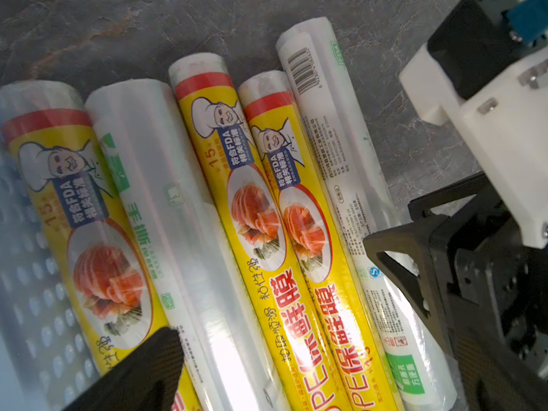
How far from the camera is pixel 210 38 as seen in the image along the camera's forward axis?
231 millimetres

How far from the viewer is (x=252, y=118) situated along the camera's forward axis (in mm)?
207

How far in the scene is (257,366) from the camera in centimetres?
19.3

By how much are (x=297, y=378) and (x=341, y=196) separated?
0.121 m

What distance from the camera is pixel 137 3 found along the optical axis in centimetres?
21.9

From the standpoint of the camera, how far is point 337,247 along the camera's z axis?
0.686 feet

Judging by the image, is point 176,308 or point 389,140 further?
point 389,140

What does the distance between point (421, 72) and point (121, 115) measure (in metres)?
0.162

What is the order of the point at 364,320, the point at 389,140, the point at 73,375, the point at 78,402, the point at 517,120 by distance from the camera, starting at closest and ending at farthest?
the point at 78,402
the point at 517,120
the point at 73,375
the point at 364,320
the point at 389,140

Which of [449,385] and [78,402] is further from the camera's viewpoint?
[449,385]

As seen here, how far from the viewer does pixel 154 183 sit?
177mm

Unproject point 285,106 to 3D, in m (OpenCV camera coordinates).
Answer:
(0.010, -0.067, 0.204)

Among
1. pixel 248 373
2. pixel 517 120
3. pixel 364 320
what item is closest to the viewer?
pixel 517 120

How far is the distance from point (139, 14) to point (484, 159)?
245 mm

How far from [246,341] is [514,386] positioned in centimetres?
15.3

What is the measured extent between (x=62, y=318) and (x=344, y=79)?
0.718 ft

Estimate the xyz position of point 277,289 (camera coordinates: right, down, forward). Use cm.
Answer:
(0.4, 5.2, 19.9)

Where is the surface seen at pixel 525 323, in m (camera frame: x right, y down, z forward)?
(0.104, 0.046, 0.109)

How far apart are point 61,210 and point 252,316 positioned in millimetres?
121

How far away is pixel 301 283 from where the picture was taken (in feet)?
0.683

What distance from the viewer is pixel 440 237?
0.407 feet

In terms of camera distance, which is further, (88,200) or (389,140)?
(389,140)

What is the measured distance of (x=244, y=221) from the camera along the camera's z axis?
0.195 m
